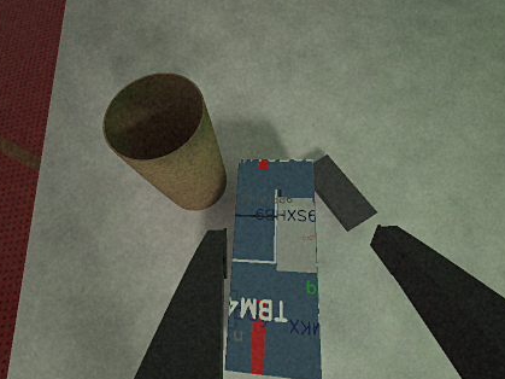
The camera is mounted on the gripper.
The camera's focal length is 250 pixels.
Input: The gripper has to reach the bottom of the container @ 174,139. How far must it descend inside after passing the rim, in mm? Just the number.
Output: 125
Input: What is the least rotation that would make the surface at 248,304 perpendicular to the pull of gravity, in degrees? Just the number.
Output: 0
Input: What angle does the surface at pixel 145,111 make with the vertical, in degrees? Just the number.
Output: 0
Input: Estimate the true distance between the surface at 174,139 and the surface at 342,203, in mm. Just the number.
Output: 199
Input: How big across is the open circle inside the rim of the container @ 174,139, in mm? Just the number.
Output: 78
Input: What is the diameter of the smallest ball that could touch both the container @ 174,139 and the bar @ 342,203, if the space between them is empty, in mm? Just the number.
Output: 89
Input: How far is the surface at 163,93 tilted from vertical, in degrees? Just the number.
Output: 0
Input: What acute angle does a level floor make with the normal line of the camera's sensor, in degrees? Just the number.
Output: 68
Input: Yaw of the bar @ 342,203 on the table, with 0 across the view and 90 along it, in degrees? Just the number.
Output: 58
